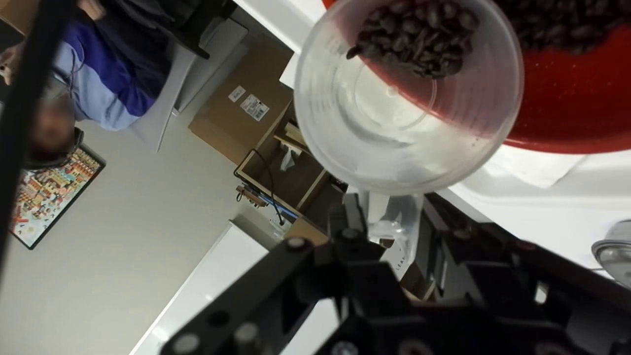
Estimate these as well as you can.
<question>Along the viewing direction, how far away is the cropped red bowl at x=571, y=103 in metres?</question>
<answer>0.16 m.</answer>
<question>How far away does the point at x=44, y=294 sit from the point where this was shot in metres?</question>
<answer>2.28 m.</answer>
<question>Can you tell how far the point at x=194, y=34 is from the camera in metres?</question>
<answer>1.12 m.</answer>
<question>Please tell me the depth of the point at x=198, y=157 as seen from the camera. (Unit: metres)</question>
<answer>2.33 m.</answer>
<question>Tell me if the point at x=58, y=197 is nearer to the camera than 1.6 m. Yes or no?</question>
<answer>No.</answer>
